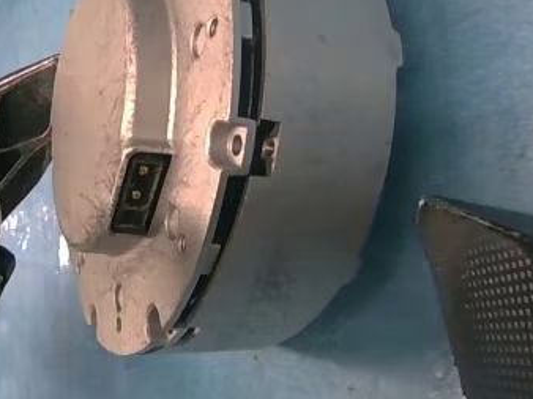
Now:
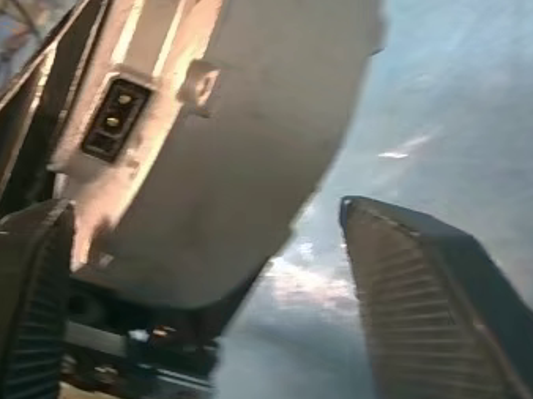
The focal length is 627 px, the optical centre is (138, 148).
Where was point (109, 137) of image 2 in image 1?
moved
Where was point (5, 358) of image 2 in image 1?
on the gripper
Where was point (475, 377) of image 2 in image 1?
on the gripper
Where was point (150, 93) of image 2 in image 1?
moved
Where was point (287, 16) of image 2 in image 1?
moved
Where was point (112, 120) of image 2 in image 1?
moved
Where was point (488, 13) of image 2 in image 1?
out of view
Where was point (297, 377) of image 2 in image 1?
hidden
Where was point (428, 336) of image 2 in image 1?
on the gripper
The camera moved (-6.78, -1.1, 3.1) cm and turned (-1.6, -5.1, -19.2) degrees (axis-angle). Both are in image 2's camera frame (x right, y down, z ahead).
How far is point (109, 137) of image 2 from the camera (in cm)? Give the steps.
Same point in image 1: it moved, so can't triangulate
Depth by eye ≈ 9.6 cm
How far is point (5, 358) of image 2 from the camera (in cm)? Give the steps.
Same point in image 1: it moves with the camera, so can't triangulate
Depth by eye ≈ 6.5 cm
